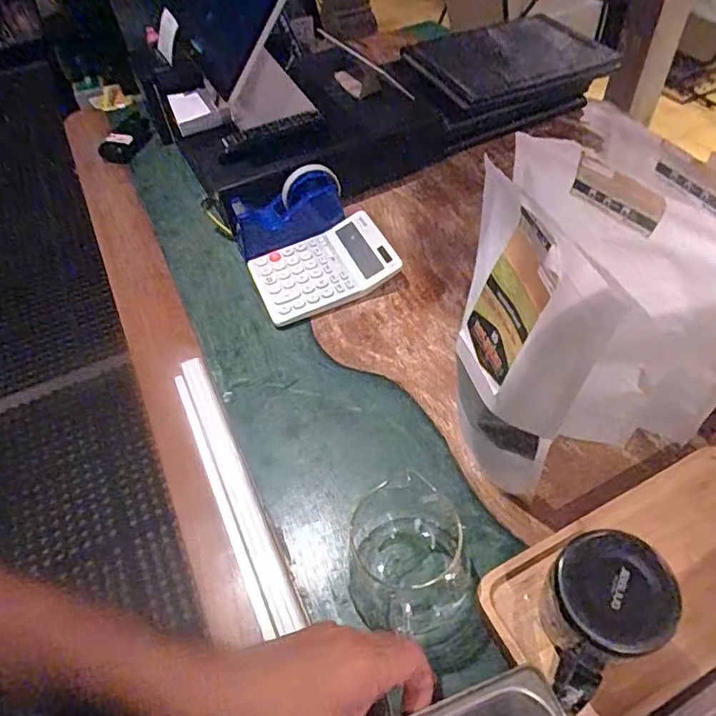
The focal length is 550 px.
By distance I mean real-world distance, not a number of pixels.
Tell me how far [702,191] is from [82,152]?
117.6 cm

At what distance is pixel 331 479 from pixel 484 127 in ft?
2.303

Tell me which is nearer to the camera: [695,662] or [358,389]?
[695,662]

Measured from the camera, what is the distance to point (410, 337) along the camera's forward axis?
0.686 m

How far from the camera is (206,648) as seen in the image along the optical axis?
1.127 ft

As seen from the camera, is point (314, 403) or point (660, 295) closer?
point (660, 295)

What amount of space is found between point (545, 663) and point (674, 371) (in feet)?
0.858

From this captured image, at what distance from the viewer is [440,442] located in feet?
1.967

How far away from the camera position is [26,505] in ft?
1.357

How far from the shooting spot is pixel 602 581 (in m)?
0.360

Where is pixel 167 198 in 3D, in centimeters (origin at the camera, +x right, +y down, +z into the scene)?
(-31.8, -26.6, 91.6)

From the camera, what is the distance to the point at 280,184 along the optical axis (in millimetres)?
795

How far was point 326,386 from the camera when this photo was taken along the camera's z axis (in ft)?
2.142

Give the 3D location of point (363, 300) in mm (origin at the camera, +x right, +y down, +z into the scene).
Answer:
(7, -76, 728)

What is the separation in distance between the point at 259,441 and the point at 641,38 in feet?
5.904

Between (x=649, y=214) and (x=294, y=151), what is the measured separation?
53.9cm

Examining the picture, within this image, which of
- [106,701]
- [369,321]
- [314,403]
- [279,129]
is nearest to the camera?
[106,701]

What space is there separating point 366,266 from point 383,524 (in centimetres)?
35.7

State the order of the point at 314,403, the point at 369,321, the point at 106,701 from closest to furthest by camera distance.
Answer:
the point at 106,701 → the point at 314,403 → the point at 369,321

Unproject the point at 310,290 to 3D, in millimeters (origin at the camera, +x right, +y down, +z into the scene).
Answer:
(-64, -90, 735)

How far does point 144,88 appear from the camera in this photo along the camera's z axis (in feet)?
3.734

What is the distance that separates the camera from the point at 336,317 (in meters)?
0.720

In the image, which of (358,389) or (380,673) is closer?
(380,673)
